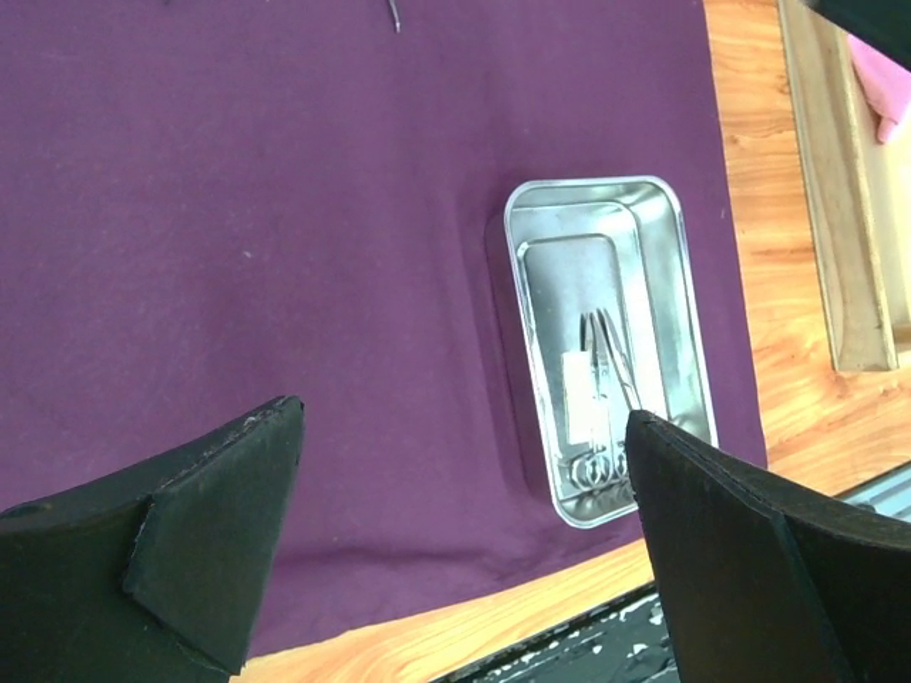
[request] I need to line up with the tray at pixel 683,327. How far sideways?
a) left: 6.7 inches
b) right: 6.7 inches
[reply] b
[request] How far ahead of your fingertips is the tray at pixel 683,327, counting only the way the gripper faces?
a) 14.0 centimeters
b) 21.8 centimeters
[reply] b
